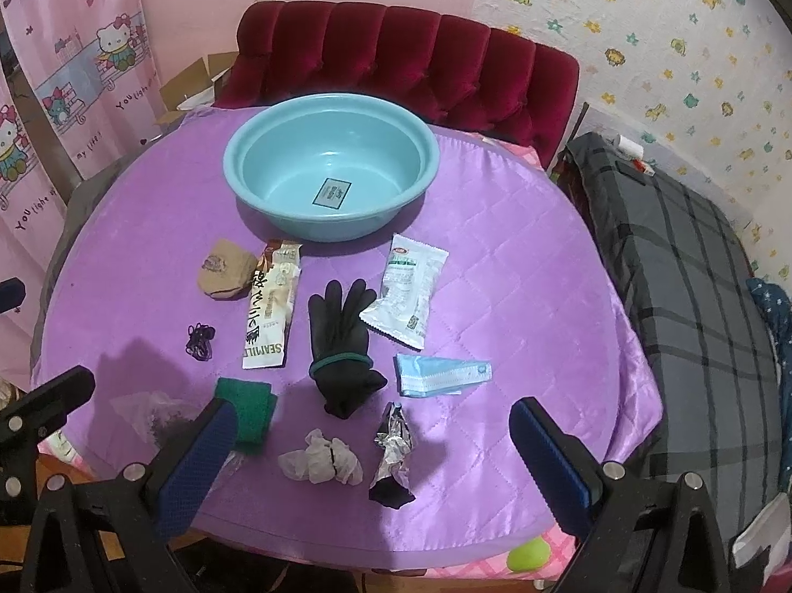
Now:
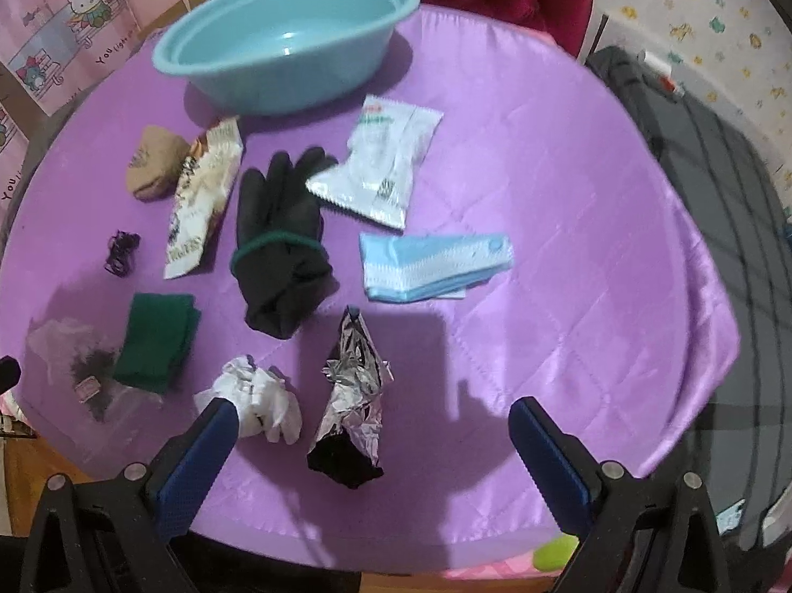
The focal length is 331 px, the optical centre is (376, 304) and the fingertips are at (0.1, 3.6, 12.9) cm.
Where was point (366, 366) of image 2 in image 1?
[403, 436]
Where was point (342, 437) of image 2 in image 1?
[390, 478]
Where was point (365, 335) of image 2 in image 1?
[403, 419]
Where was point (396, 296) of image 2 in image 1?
[419, 394]
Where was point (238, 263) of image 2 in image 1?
[317, 370]
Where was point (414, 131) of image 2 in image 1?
[430, 273]
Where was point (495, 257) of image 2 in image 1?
[482, 376]
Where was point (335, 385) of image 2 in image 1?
[385, 448]
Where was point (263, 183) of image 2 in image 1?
[326, 308]
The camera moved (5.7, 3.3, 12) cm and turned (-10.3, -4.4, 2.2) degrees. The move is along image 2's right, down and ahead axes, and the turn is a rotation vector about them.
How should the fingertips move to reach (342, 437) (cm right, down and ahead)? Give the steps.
In image 1: (390, 478)
Lens distortion: too large to triangulate
Depth ~ 15.9 cm
Right of the camera ~ -1.7 cm
Down from the camera ~ 6.8 cm
From the fingertips = (right, down, depth) - fingertips = (-1.7, 6.8, 15.9) - (0.1, 3.6, 12.9) = (-1.8, 3.2, 3.0) cm
Would closing now pinch that exact spot? no
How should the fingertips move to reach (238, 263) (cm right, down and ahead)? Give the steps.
In image 1: (317, 370)
Lens distortion: too large to triangulate
Depth ~ 19.2 cm
Right of the camera ~ -8.5 cm
Down from the camera ~ -2.5 cm
From the fingertips = (right, down, depth) - fingertips = (-8.5, -2.5, 19.2) - (0.1, 3.6, 12.9) = (-8.6, -6.1, 6.3) cm
Would closing now pinch that exact spot? no
